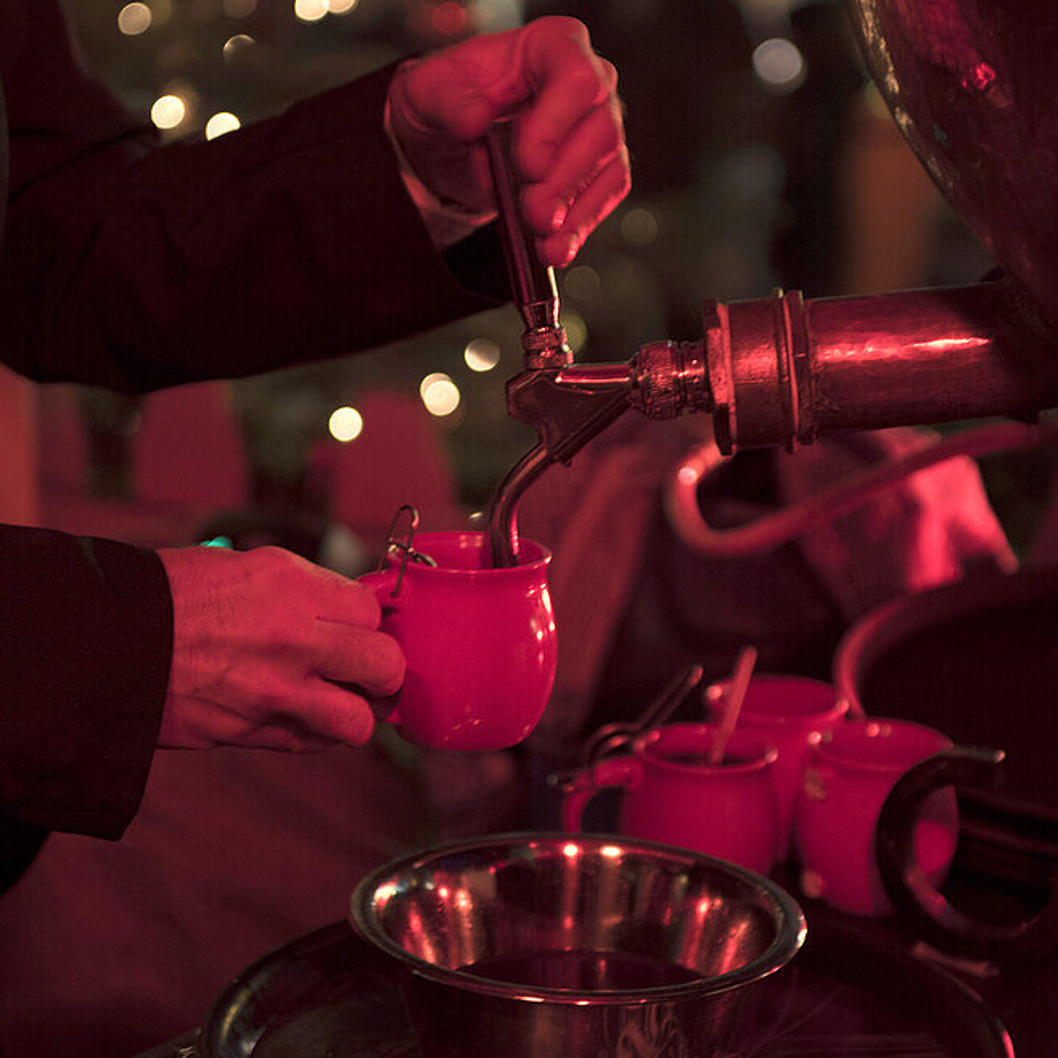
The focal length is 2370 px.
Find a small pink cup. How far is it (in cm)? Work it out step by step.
Position in the image: (690, 793)
Endpoints: (573, 777), (780, 809)
Span in the image = sqrt((780 - 573)^2 + (809 - 777)^2) = 209 px
Physical span: about 9.9 cm
Distance from the camera = focal length * physical span / span in the image = 2370 * 9.9 / 209 = 112.3 cm
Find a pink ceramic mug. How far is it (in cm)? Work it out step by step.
Position in the image: (468, 642)
Endpoints: (454, 533), (483, 750)
Span in the image = sqrt((483 - 454)^2 + (750 - 533)^2) = 219 px
Physical span: about 8.5 cm
Distance from the camera = focal length * physical span / span in the image = 2370 * 8.5 / 219 = 92.0 cm
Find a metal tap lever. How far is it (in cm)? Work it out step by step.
Position in the image: (542, 364)
Endpoints: (507, 123), (515, 561)
Span in the image = sqrt((515 - 507)^2 + (561 - 123)^2) = 438 px
Physical span: about 17.1 cm
Distance from the camera = focal length * physical span / span in the image = 2370 * 17.1 / 438 = 92.5 cm
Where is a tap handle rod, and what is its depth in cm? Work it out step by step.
Position in the image: (520, 240)
Endpoints: (491, 126), (542, 327)
Span in the image = sqrt((542 - 491)^2 + (327 - 126)^2) = 207 px
Physical span: about 9.0 cm
Distance from the camera = focal length * physical span / span in the image = 2370 * 9.0 / 207 = 103.0 cm
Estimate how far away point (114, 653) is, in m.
0.887
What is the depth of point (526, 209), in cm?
105.9
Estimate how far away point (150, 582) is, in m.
0.897
